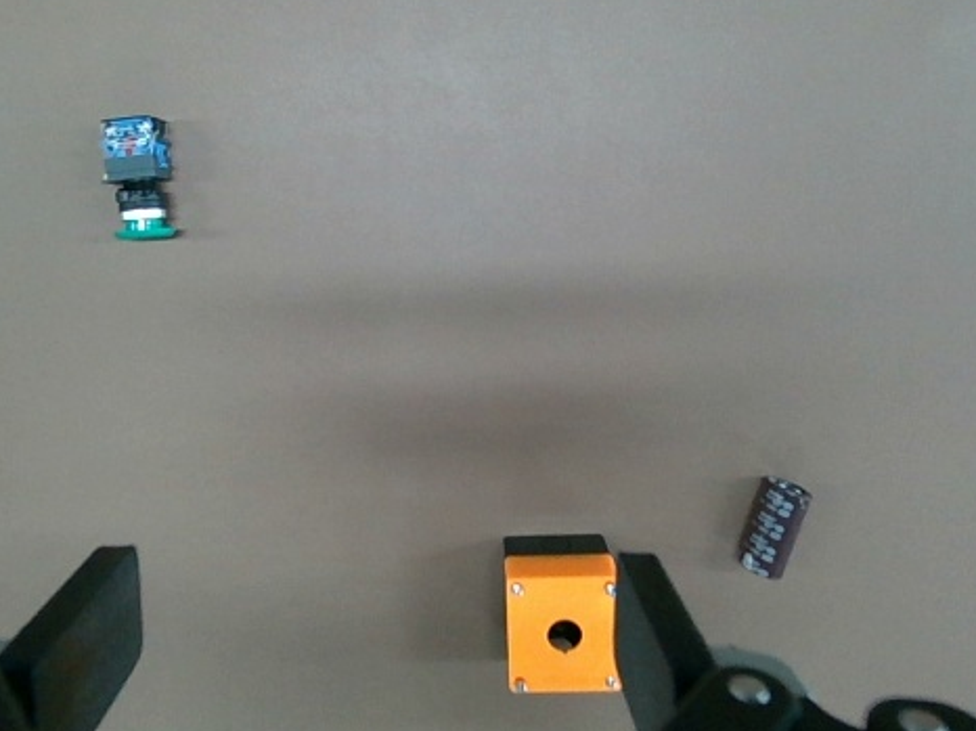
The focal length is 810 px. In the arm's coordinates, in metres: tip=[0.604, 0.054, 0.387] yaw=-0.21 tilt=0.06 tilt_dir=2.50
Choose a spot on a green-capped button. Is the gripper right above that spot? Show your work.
Green-capped button: pixel (143, 172)
Going straight down, the gripper lands at: (448, 313)
Offset right in the image ≈ -0.191 m
Offset up in the image ≈ 0.097 m
Image right, in the arm's axes = (cos(yaw), sin(yaw)) = (cos(-0.21), sin(-0.21)) = (0.978, -0.208)
Image up, in the arm's axes = (-sin(yaw), cos(yaw)) = (0.208, 0.978)
Move = offset right * image right + offset up * image up = -0.191 * (0.978, -0.208) + 0.097 * (0.208, 0.978) = (-0.167, 0.135) m
Goal = tip + move = (0.604, 0.054) + (-0.167, 0.135) = (0.437, 0.189) m
Distance to move = sqrt((-0.167)^2 + 0.135^2) = 0.215 m
Lined up (within 0.02 m)? 0.215 >= 0.02, so no
